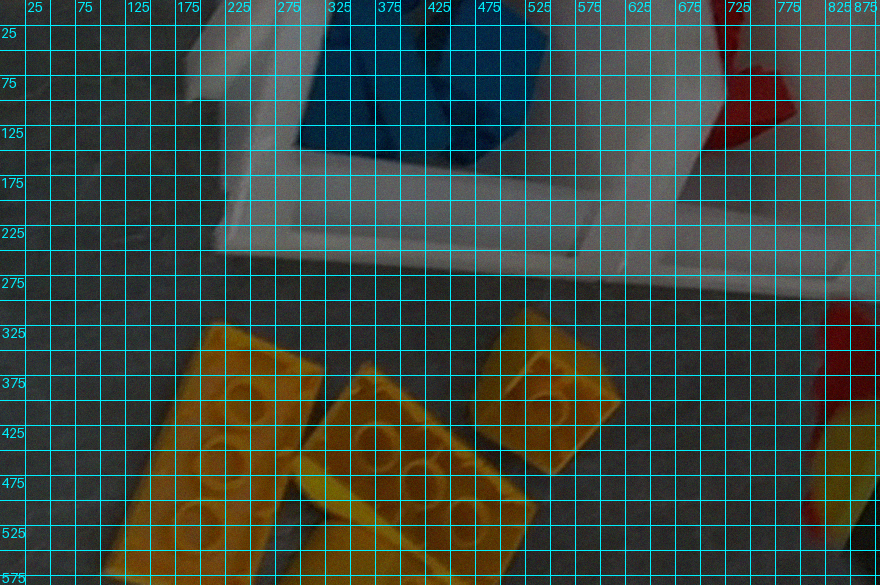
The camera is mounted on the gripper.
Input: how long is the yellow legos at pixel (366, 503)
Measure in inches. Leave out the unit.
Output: 2.5
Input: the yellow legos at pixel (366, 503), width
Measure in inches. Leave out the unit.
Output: 1.3
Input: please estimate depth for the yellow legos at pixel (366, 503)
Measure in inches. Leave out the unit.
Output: 9.9
